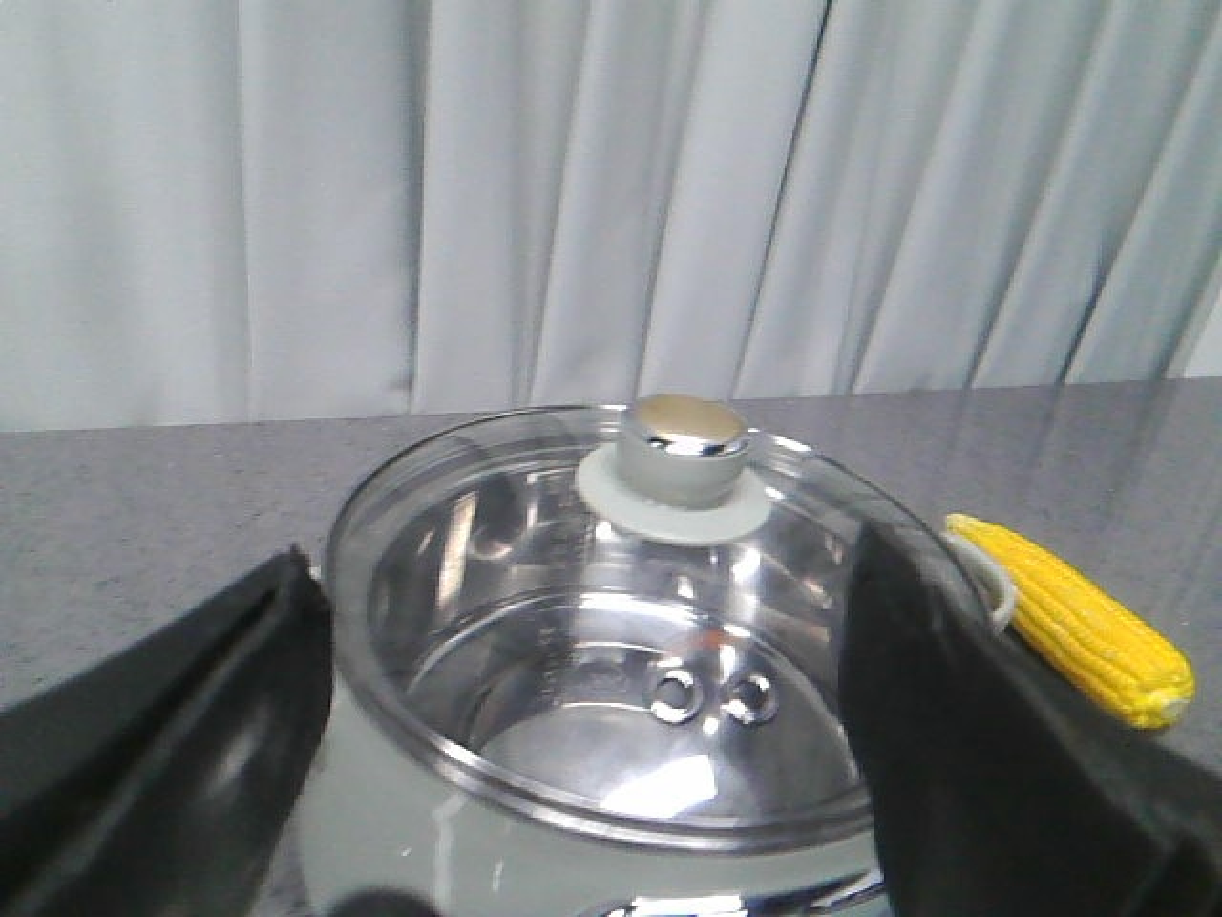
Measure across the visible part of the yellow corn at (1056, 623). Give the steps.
Physical size: about 5.0 cm
Endpoints: (1037, 649), (1090, 581)
Apparent size = sqrt((1090 - 1037)^2 + (649 - 581)^2) = 86 px
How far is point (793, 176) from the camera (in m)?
0.75
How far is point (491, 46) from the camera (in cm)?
61.3
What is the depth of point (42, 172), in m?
0.57
